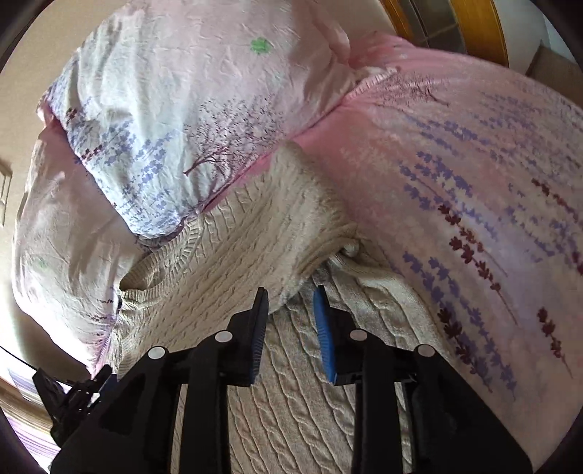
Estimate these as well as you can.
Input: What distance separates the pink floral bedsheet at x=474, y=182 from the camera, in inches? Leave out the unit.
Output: 4.7
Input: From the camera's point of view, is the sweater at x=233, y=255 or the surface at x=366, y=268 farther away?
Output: sweater at x=233, y=255
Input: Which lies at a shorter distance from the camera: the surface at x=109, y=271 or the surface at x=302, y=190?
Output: surface at x=302, y=190
